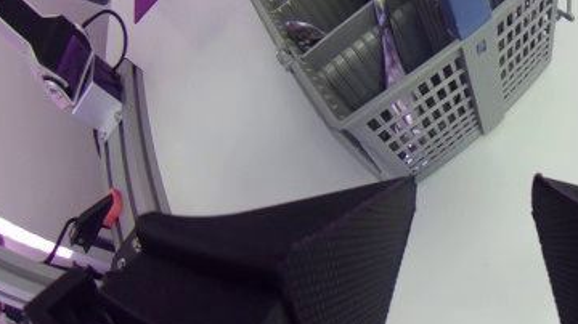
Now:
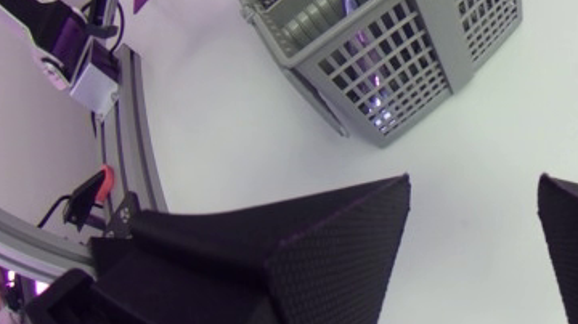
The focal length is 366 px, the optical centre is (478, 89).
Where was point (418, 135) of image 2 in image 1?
[445, 172]
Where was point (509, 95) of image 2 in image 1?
[535, 135]
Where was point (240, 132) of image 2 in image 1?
[256, 157]
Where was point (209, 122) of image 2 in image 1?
[222, 144]
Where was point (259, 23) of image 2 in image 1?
[297, 69]
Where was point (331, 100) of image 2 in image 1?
[373, 151]
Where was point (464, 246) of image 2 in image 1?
[492, 280]
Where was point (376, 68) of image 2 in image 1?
[419, 120]
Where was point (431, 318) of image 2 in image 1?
out of view
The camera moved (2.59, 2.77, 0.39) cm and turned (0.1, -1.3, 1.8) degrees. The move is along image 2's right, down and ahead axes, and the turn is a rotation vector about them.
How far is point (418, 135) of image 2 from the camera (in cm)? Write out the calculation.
Match in image 1: (445, 172)
Lens distortion: small
Without the rotation = (445, 172) rotated by (-0.1, 1.3, -1.8) degrees = (456, 173)
Disparity in x = 456 - 418 = 38 px
Pixels from centre = 456 - 478 = -22 px
Depth = (focal length * move right - pixels from centre * move ahead) / disparity = (366 * 2.59 - (-22) * 0.39) / 38 = (947.94 - (-8.58)) / 38 = 956.52 / 38 = 25.2 cm
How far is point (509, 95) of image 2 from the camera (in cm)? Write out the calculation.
Match in image 1: (535, 135)
Lens distortion: small
Without the rotation = (535, 135) rotated by (-0.1, 1.3, -1.8) degrees = (545, 134)
Disparity in y = 134 - 95 = 39 px
Pixels from centre = 134 - 89 = 45 px
Depth = (focal length * move down - pixels from centre * move ahead) / disparity = (366 * 2.77 - 45 * 0.39) / 39 = (1013.82 - 17.55) / 39 = 996.27 / 39 = 25.5 cm
